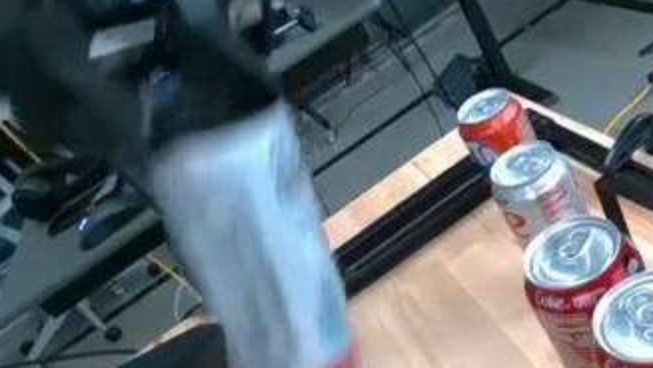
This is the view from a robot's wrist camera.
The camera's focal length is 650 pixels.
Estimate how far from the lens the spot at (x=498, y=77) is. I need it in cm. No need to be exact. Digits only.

275

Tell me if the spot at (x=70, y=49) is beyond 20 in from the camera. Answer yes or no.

No

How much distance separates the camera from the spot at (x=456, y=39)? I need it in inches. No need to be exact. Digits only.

136

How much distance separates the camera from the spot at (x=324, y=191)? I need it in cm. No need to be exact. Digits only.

289

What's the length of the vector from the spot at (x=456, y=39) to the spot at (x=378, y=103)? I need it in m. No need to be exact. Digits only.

0.57

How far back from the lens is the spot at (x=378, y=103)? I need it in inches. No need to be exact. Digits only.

131

